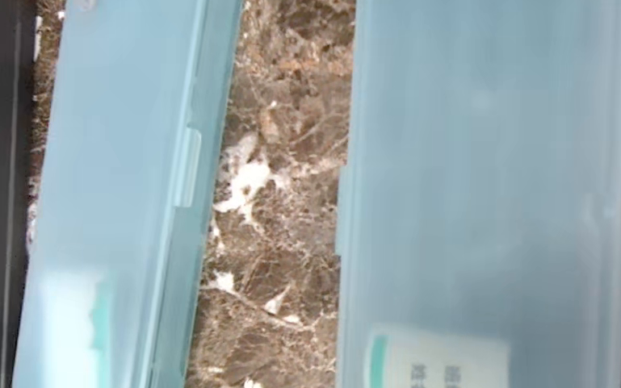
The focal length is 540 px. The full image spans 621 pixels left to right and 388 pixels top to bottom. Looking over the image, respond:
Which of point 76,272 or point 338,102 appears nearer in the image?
point 338,102

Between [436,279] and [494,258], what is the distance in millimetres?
16

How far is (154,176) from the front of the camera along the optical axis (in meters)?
0.195

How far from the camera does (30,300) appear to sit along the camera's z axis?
0.221 metres

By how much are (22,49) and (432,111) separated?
0.202 meters

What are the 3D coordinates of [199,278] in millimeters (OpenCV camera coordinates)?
(-40, 30, 204)

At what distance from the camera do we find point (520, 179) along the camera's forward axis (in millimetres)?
135

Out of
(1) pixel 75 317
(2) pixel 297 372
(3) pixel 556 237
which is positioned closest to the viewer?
(3) pixel 556 237

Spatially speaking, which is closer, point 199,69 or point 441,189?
point 441,189

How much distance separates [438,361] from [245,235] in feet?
0.282

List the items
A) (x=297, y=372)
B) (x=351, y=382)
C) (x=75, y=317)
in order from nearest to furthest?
(x=351, y=382) < (x=297, y=372) < (x=75, y=317)

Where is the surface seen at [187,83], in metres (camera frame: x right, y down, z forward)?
(-0.040, -0.033, 0.193)

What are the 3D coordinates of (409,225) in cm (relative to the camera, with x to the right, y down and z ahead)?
(2.8, 0.9, 14.8)

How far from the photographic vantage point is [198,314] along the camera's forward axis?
8.03 inches

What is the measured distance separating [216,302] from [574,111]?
133 mm

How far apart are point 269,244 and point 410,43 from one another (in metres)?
0.079

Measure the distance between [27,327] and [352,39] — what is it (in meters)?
0.162

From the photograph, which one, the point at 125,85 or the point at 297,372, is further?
the point at 125,85

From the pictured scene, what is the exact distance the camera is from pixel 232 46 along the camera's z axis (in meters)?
0.208

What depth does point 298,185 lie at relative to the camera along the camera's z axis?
7.42 inches

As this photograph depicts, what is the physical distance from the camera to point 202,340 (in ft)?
0.661

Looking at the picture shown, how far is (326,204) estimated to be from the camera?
0.182 meters

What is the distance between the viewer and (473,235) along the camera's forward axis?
5.48 inches
